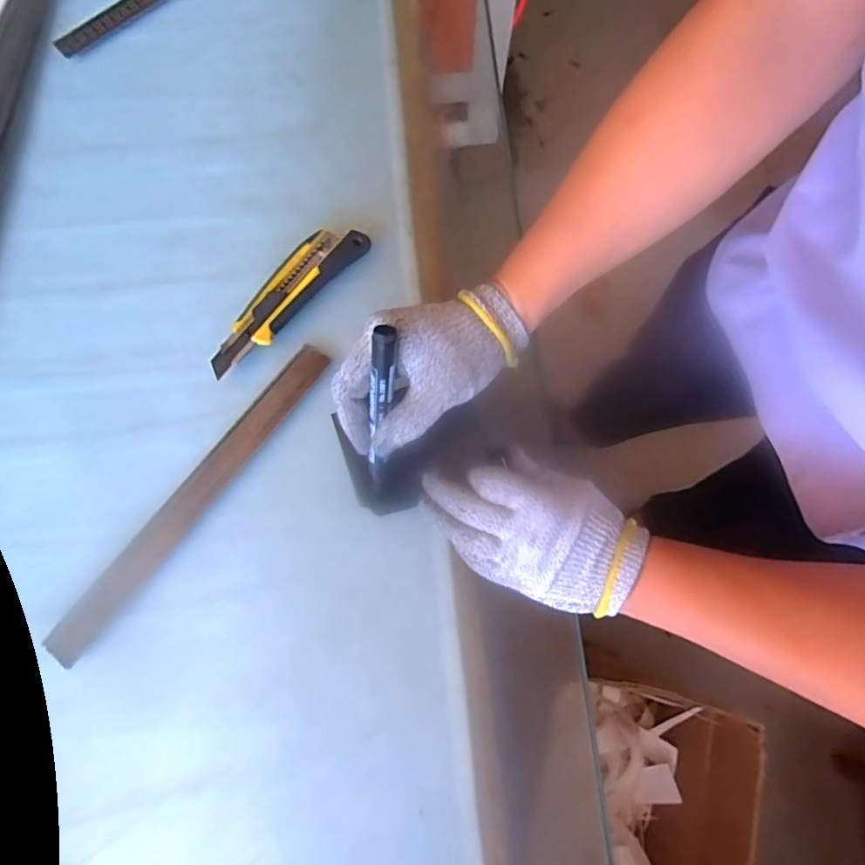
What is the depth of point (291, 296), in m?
0.430
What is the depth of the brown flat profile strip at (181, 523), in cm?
41.4
